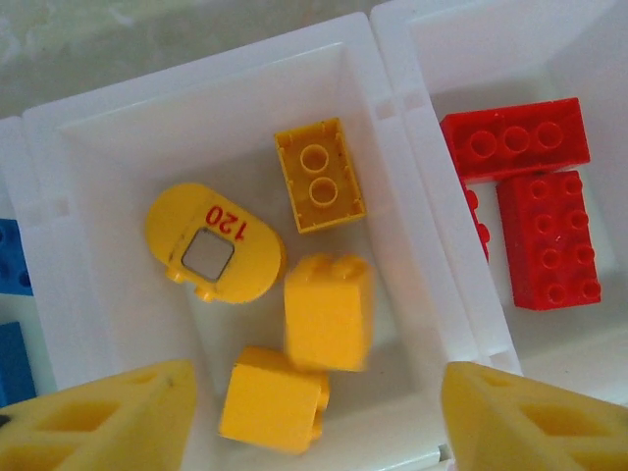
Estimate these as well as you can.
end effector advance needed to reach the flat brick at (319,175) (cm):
10.4
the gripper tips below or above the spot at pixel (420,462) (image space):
above
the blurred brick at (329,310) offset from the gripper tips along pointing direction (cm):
6.0
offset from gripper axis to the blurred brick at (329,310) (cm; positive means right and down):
(0.4, 3.6)
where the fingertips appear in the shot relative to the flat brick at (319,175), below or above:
below
